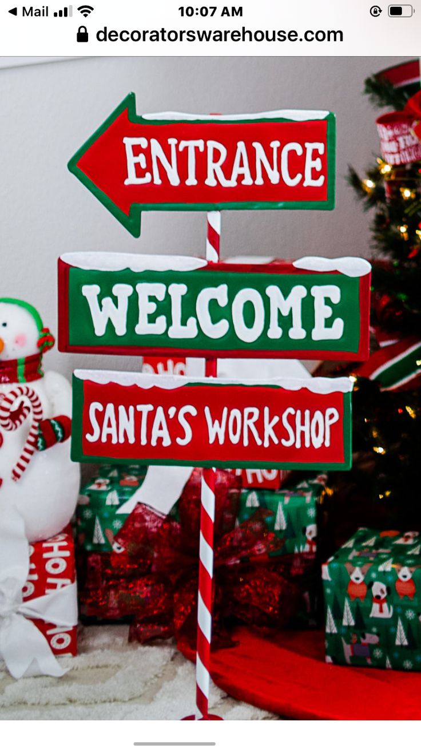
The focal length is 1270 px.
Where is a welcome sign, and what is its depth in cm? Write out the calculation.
Pixel: (213, 306)
Endpoints: (60, 302), (366, 310)
Apparent size = √((366 - 60)² + (310 - 302)²) = 306 px
Real size ≈ 46.0 cm
Distance = focal length × real size / apparent size = 1270 × 46.0 / 306 = 190.9 cm
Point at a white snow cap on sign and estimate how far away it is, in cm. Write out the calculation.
Pixel: (186, 380)
Endpoints: (75, 376), (352, 385)
Apparent size = √((352 - 75)² + (385 - 376)²) = 277 px
Real size ≈ 42.0 cm
Distance = focal length × real size / apparent size = 1270 × 42.0 / 277 = 192.6 cm
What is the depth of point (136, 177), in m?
1.92
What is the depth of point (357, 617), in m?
2.53
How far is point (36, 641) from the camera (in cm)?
257.6
